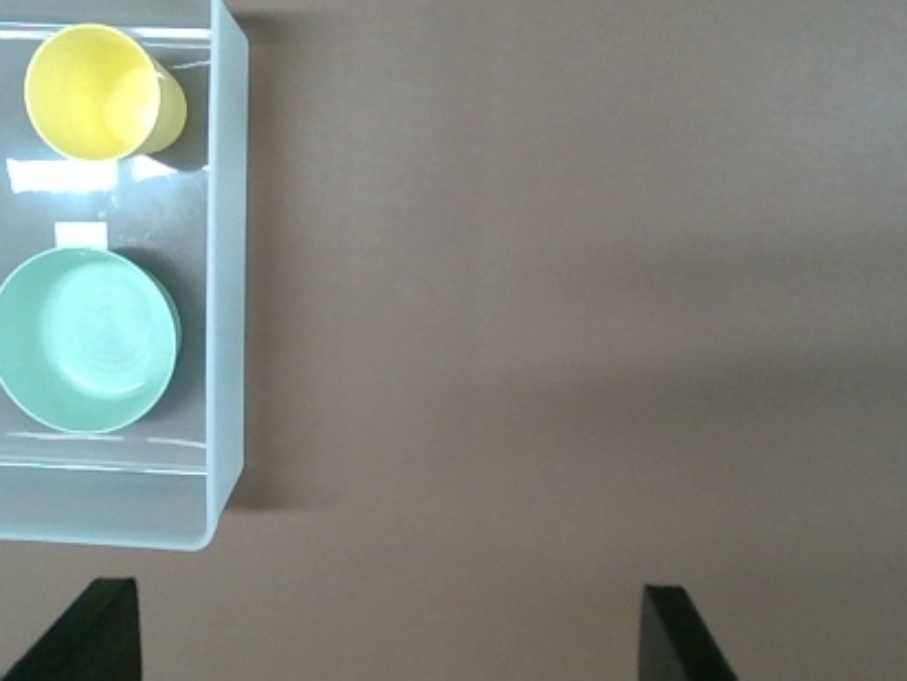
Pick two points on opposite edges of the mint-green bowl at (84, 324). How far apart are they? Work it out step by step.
True size ≈ 12.1 cm
Edge pixels: (83, 249), (83, 431)
Apparent size = 431 − 249 = 182 px
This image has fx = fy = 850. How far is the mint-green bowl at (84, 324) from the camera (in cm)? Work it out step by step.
Distance from the camera = focal length × true size / apparent size = 850 × 12.1 / 182 = 56.5 cm
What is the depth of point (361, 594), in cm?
59.7
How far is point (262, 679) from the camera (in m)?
0.61
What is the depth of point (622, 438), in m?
0.58
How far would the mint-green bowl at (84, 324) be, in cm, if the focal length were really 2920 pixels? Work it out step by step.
Distance from the camera = focal length × true size / apparent size = 2920 × 12.1 / 182 = 194.1 cm
